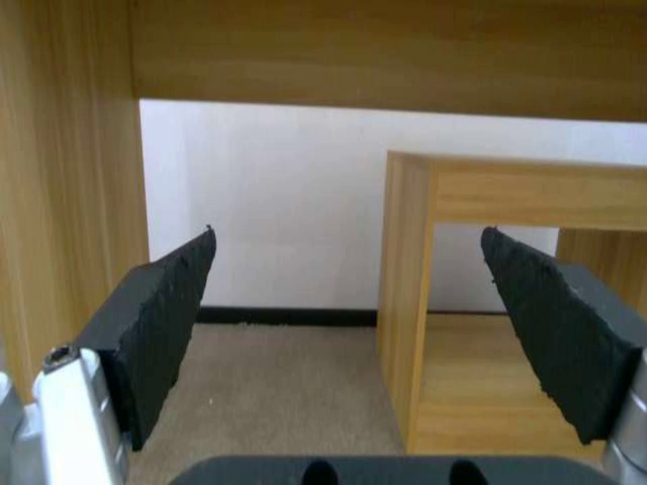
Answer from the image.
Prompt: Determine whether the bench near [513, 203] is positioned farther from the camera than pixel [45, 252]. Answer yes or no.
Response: yes

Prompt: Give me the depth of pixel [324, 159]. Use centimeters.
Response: approximately 106.1 centimeters

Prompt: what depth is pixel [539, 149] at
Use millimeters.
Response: approximately 1069 millimeters

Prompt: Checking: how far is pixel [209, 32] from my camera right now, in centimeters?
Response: approximately 73.4 centimeters

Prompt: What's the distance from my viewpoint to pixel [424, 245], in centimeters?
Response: approximately 62.0 centimeters

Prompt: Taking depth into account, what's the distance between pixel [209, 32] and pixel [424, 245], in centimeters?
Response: approximately 58.8 centimeters

